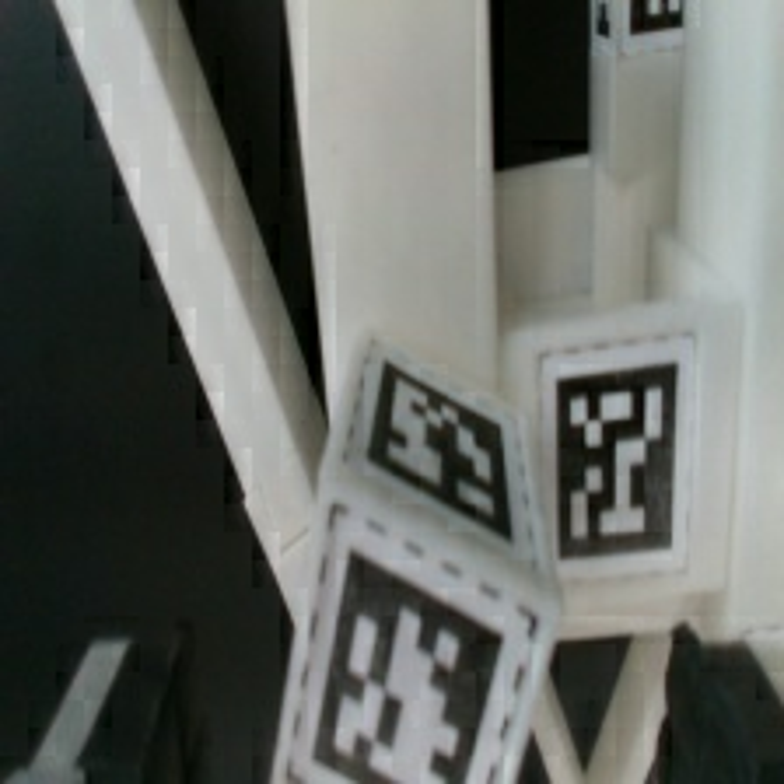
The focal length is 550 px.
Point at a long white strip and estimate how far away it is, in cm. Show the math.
Pixel: (138, 61)
Opposite edges: (167, 285), (262, 249)
Size in the image = √((262 - 167)² + (285 - 249)²) = 102 px
Real size ≈ 3.1 cm
Depth = focal length × real size / size in the image = 550 × 3.1 / 102 = 16.7 cm
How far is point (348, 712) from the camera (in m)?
0.074
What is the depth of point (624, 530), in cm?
10.1
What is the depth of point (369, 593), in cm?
7.0
